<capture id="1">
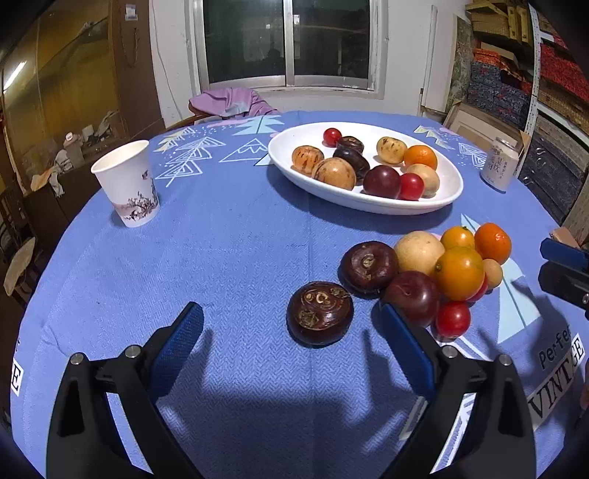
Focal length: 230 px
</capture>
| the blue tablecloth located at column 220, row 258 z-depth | 18.2 cm |
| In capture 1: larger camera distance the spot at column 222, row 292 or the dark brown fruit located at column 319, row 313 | The spot at column 222, row 292 |
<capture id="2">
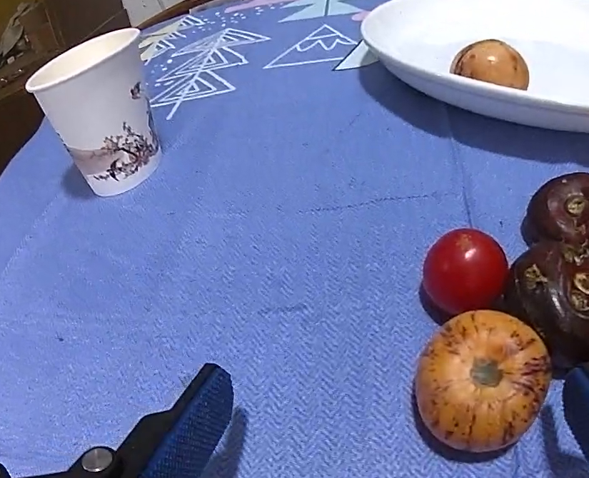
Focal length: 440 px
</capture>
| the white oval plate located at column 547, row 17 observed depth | 30.9 cm |
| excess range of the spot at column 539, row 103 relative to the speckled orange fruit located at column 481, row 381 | 6.9 cm |
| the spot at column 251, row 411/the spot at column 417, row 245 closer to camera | The spot at column 251, row 411 |
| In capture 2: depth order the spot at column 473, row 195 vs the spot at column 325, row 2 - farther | The spot at column 325, row 2 |
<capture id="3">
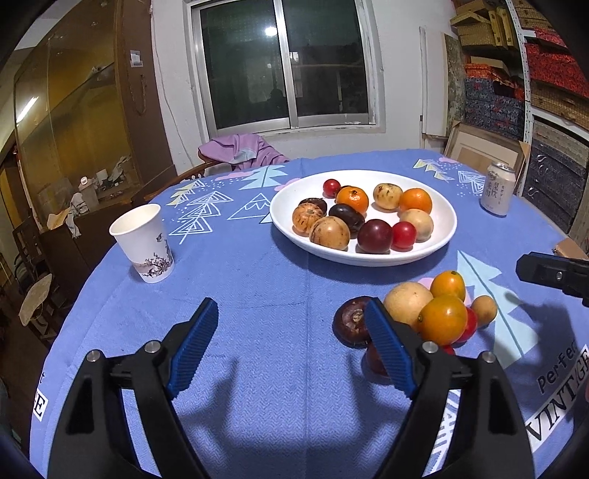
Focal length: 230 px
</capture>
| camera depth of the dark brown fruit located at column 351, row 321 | 16.3 cm |
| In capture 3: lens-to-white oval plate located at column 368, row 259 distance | 19.3 cm |
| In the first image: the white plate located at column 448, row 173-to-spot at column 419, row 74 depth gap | 74.0 cm |
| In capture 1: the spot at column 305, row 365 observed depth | 12.1 cm |
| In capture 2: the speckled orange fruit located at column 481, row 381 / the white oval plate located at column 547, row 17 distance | 36.0 cm |
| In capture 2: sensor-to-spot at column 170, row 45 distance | 44.6 cm |
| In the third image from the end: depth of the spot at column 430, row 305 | 11.1 cm |
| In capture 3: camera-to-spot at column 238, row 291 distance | 22.8 cm |
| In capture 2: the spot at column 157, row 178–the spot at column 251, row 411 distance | 16.4 cm |
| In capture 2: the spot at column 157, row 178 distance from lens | 25.5 cm |
